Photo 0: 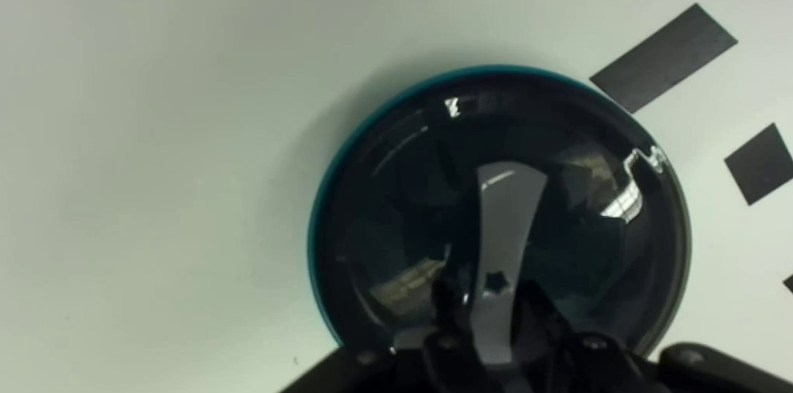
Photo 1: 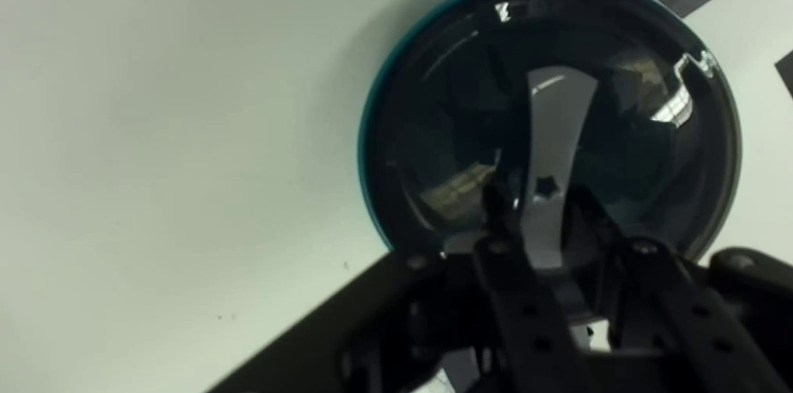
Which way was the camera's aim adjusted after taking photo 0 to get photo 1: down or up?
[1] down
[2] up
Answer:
[1]
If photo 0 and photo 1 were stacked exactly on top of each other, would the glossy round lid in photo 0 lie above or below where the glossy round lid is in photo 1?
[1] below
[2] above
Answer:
[1]
